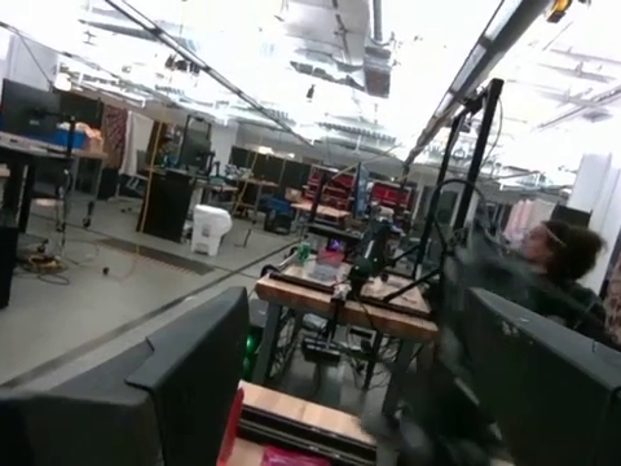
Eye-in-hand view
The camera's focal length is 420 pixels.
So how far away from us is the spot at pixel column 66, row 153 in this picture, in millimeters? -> Maybe 4077 mm.
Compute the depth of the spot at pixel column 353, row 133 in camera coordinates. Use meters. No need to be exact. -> About 5.44 m.
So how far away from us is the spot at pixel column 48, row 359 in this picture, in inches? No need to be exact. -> About 95 in from the camera.
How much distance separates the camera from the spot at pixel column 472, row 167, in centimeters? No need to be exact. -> Close to 165 cm.
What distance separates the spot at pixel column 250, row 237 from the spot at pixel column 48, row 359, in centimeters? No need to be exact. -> I get 417 cm.
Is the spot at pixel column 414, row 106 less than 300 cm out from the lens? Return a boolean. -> false
